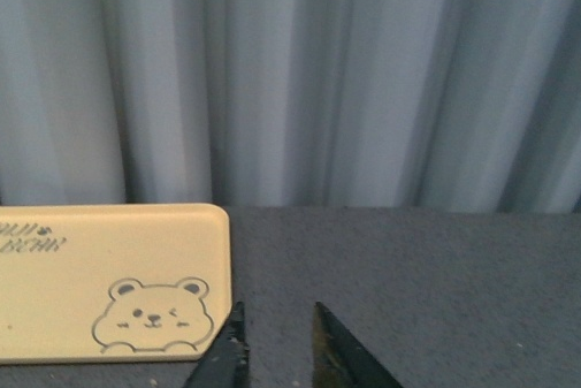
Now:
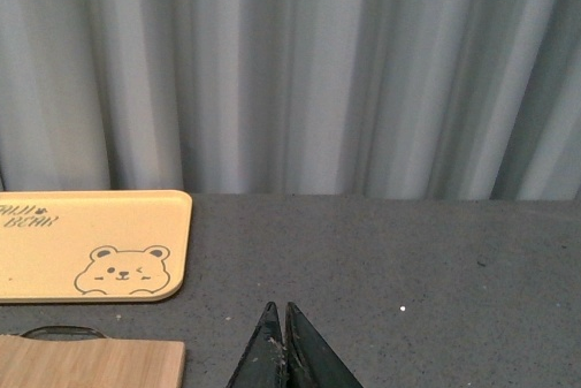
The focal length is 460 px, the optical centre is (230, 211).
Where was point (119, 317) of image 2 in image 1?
[153, 382]
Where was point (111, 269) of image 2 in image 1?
[137, 312]
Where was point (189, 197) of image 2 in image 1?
[224, 213]
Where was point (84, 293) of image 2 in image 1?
[105, 347]
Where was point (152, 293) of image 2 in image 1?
[193, 346]
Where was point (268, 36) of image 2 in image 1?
[323, 17]
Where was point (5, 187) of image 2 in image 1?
out of view
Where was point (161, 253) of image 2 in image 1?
[198, 289]
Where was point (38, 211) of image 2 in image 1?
[41, 231]
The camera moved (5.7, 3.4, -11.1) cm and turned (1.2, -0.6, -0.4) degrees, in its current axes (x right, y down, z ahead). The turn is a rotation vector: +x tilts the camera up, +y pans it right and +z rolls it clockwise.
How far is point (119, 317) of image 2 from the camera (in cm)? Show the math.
In image 1: (153, 382)
Lens distortion: small
Without the rotation = (153, 382) rotated by (-1.2, 0.6, 0.4) degrees = (156, 392)
Disparity in y = 392 - 317 = 75 px
Pixels from centre = 392 - 211 = 181 px
Depth = (focal length * move down - pixels from centre * move ahead) / disparity = (460 * 3.4 - 181 * (-11.1)) / 75 = (1564 - (-2009.1)) / 75 = 3573.1 / 75 = 47.6 cm
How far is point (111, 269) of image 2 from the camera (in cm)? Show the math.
In image 1: (137, 312)
Lens distortion: small
Without the rotation = (137, 312) rotated by (-1.2, 0.6, 0.4) degrees = (141, 321)
Disparity in y = 321 - 269 = 52 px
Pixels from centre = 321 - 211 = 110 px
Depth = (focal length * move down - pixels from centre * move ahead) / disparity = (460 * 3.4 - 110 * (-11.1)) / 52 = (1564 - (-1221)) / 52 = 2785 / 52 = 53.6 cm
